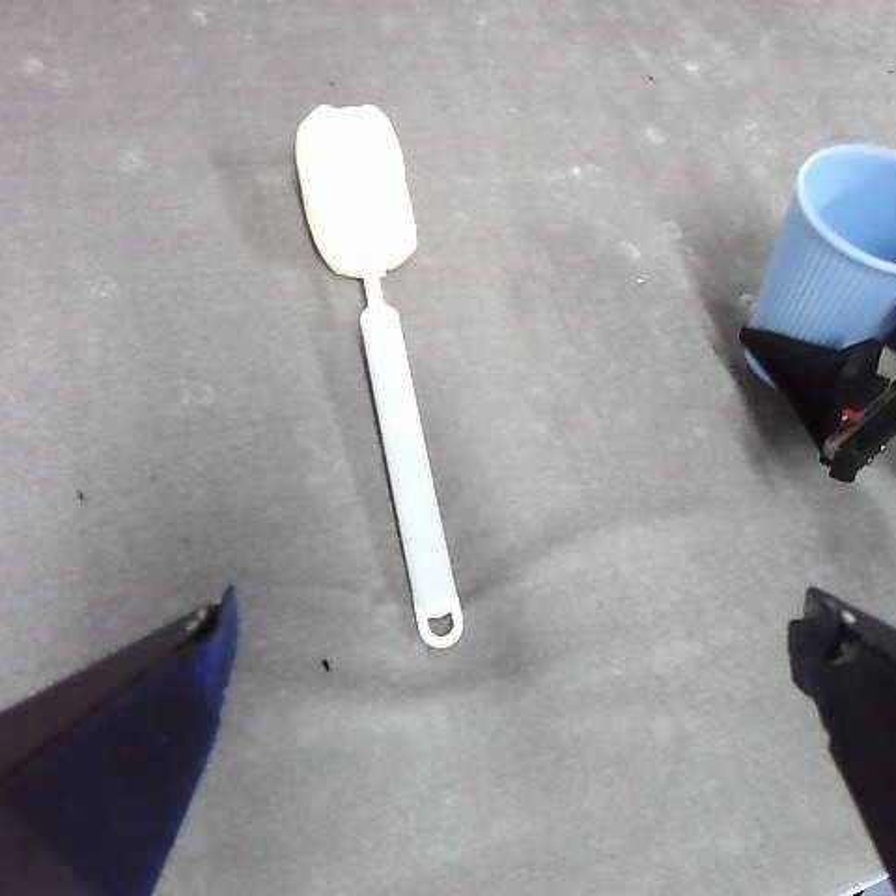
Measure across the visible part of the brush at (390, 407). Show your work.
True span ≈ 27.0 cm
Edge pixels: (340, 107), (431, 649)
Apparent span = √((431 − 340)² + (649 − 107)²) = 550 px
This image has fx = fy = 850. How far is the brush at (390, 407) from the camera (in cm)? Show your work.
Depth = focal length × true span ÷ apparent span = 850 × 27.0 ÷ 550 = 41.7 cm
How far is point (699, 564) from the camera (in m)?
0.414
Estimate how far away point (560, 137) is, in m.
0.545
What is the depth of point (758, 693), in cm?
38.9
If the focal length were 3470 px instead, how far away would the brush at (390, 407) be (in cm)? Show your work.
Depth = focal length × true span ÷ apparent span = 3470 × 27.0 ÷ 550 = 170.3 cm
